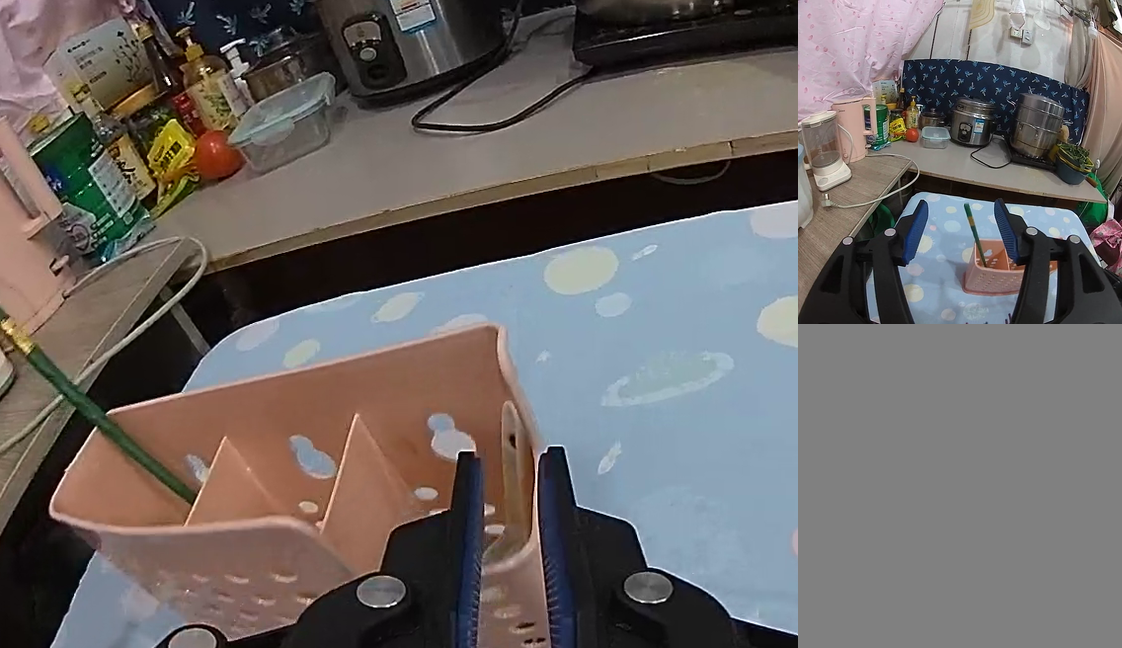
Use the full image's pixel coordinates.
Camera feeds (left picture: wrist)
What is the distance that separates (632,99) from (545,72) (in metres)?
0.183

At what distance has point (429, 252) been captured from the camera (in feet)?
1.892

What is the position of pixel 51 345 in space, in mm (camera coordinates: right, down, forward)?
(-389, 24, 602)

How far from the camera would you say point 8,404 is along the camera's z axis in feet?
1.780

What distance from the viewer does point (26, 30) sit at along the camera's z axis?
0.856 m

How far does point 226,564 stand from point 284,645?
0.120 m

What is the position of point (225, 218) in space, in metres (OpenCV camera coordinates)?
(-0.219, -0.128, 0.733)

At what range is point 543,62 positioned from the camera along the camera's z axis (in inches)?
28.60

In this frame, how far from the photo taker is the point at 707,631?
0.058 metres

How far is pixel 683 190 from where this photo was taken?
46.6 centimetres

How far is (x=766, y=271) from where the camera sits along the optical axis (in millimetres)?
334

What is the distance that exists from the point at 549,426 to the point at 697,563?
118 mm

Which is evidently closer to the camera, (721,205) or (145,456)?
(145,456)

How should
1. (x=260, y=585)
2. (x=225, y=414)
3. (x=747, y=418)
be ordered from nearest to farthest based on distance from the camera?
(x=260, y=585) → (x=225, y=414) → (x=747, y=418)

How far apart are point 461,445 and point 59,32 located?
3.787ft

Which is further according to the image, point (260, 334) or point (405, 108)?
point (405, 108)

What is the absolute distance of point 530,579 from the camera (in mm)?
163

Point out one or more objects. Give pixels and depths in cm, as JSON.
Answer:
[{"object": "pink perforated utensil holder", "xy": [266, 497], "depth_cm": 24.0}, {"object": "green chopstick", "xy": [78, 394], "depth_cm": 23.7}]
